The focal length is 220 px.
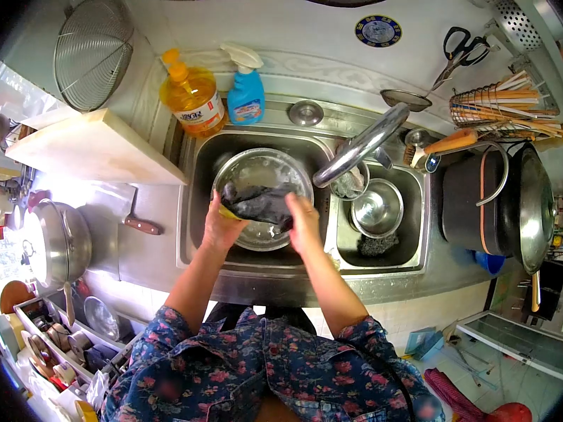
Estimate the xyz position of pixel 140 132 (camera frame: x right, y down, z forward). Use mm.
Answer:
(-284, -154, 344)

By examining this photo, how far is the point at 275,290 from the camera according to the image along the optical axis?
1.855 ft

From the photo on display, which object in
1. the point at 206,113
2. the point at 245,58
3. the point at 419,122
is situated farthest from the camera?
the point at 419,122

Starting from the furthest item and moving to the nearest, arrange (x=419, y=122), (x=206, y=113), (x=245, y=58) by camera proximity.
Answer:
(x=419, y=122), (x=206, y=113), (x=245, y=58)

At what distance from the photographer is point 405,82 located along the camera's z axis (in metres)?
0.35

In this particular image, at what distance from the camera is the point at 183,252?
527 mm

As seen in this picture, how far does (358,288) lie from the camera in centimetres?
55.9

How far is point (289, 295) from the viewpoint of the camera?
1.929 feet

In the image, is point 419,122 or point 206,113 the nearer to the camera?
point 206,113

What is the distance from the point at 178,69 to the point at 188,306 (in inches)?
16.63

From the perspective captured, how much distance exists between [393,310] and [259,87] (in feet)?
5.65

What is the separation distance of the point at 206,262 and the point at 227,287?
203 mm

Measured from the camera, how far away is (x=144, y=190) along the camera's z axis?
20.25 inches

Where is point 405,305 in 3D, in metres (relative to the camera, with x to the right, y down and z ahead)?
(0.968, 0.759, 1.385)

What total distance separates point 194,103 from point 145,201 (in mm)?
298

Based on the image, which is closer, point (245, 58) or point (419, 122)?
point (245, 58)

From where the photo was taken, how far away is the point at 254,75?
35.1 centimetres

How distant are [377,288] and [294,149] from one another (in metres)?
0.58

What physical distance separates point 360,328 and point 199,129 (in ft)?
1.78

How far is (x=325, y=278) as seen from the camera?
39.5 centimetres

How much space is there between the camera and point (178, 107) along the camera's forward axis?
0.42 m

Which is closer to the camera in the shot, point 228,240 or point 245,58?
point 245,58

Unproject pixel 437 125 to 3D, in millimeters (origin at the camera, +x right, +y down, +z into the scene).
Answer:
(472, -259, 490)
